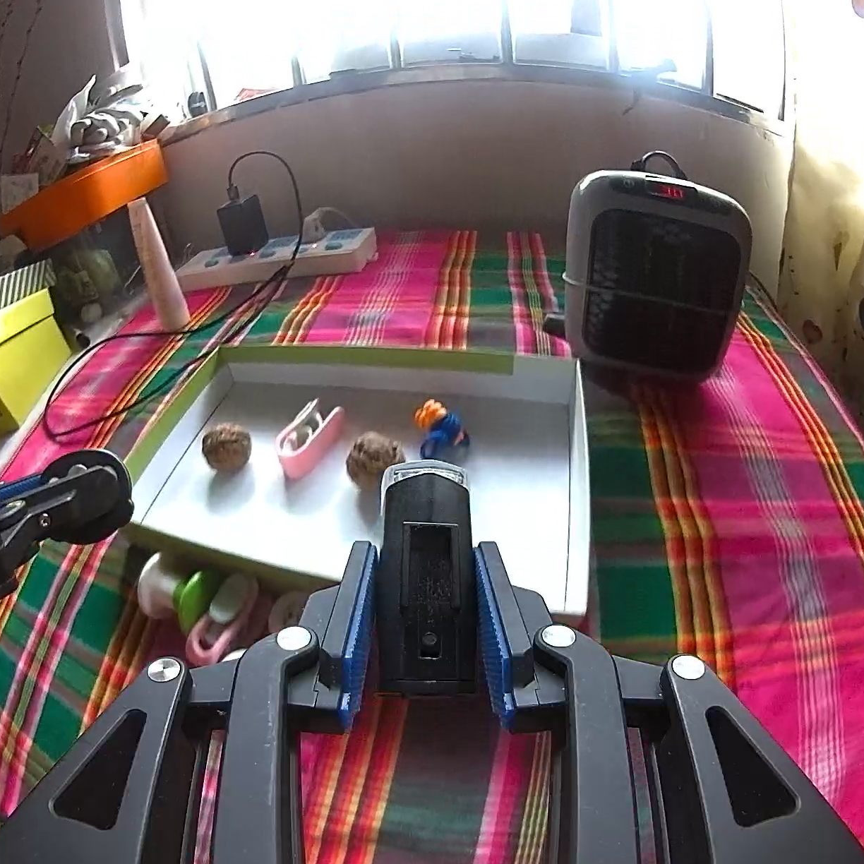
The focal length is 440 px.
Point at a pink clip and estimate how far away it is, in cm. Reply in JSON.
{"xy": [307, 438], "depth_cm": 24.0}
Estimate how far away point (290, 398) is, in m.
0.28
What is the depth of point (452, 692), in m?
0.09
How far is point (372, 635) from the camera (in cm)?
9.9
